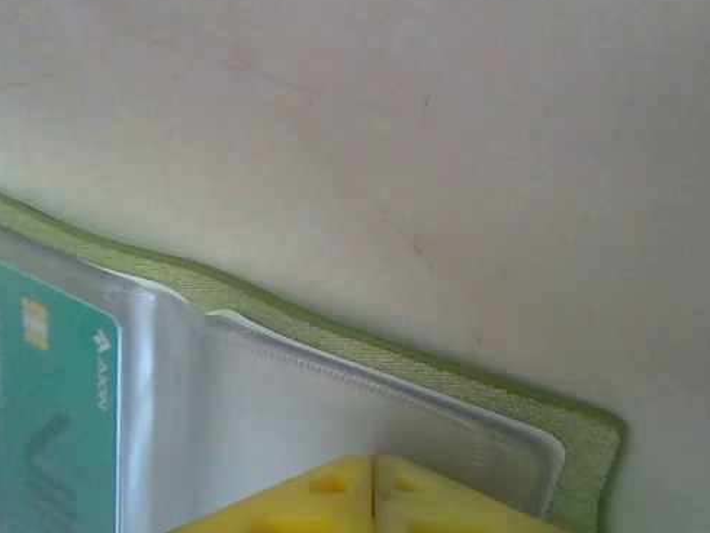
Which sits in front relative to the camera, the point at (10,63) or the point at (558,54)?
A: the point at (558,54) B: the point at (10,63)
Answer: A
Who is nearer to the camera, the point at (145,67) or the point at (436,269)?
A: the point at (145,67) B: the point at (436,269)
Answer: B
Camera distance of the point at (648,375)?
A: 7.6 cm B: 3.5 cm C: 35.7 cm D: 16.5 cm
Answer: A
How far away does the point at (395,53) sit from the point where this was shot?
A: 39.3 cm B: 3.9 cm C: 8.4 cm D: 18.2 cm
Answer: C
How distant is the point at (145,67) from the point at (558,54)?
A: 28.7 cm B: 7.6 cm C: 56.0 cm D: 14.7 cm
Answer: B
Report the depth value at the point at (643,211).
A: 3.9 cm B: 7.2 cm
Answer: B
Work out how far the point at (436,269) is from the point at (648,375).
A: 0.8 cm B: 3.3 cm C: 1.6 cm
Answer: B
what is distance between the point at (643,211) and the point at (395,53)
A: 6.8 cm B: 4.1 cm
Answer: B
